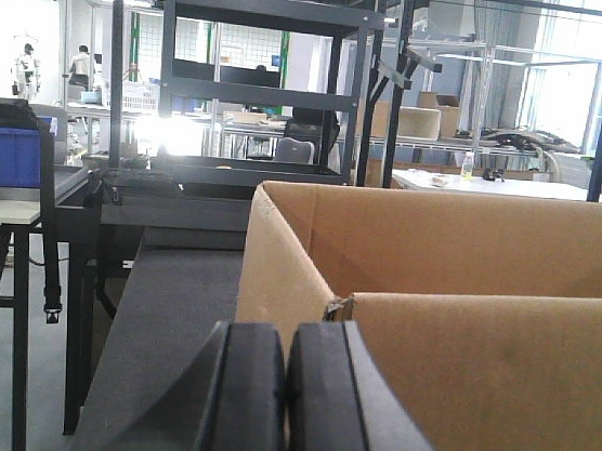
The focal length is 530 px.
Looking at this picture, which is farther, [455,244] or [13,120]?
[13,120]

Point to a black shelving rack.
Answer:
(258, 87)

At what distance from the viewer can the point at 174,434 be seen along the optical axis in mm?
71

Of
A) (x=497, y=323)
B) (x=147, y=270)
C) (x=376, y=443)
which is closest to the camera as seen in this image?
(x=376, y=443)

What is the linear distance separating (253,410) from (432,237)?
0.462 metres

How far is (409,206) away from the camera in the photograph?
0.508m

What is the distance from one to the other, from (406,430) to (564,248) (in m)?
0.537

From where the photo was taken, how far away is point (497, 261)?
539 mm

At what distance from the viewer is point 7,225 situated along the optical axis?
1542 millimetres

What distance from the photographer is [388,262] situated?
0.518 m

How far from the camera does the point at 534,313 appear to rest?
24.6 centimetres

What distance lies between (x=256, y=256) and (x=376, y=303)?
21.9 cm

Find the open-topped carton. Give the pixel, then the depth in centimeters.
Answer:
(485, 376), 24.6 centimeters

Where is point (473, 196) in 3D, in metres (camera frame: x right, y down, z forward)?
(0.164, -0.028, 0.519)

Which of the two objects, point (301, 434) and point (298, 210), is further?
point (298, 210)

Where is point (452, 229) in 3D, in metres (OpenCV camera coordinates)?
(0.144, 0.004, 0.522)

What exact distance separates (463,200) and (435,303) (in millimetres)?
303

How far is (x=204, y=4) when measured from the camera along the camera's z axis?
5.512 feet

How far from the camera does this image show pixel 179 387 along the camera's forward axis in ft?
0.271
